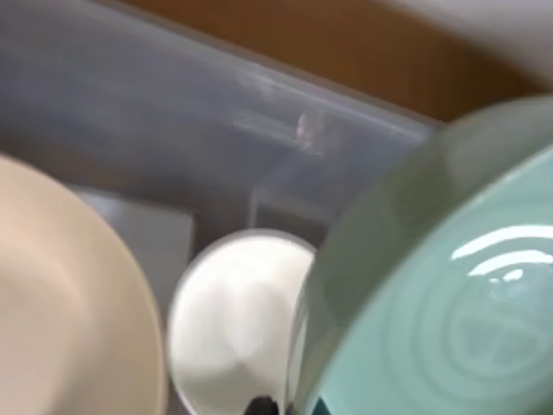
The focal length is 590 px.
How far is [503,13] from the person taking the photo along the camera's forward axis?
1.684 feet

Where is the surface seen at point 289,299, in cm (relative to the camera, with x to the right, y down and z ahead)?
(0.9, 6.2, 39.6)

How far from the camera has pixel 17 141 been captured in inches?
13.75

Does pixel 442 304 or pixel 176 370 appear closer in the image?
pixel 442 304

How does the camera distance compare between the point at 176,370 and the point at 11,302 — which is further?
the point at 176,370

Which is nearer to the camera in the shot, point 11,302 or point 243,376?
point 11,302

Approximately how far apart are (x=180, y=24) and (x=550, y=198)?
0.36 metres

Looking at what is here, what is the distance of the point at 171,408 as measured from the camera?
357 millimetres

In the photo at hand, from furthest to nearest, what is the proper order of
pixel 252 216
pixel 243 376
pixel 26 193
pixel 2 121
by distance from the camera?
pixel 252 216, pixel 243 376, pixel 2 121, pixel 26 193

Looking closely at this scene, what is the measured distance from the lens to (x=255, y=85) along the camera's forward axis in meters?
0.29

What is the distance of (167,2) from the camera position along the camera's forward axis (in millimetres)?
425

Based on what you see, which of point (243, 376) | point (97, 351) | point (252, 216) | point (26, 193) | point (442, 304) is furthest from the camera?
point (252, 216)

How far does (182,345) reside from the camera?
14.23 inches

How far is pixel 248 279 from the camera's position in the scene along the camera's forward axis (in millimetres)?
388

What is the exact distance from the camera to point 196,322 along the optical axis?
0.37 m

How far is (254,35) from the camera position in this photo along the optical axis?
453 mm

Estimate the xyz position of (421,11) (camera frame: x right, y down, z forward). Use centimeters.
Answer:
(13.2, -17.8, 52.9)

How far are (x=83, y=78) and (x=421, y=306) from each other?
0.755 ft

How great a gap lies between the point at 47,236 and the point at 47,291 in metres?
0.03

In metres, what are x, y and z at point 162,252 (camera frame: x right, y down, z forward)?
(-0.073, 0.029, 0.377)

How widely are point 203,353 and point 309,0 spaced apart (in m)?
0.30

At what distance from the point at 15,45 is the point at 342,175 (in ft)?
0.65

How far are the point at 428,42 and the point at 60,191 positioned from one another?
385mm
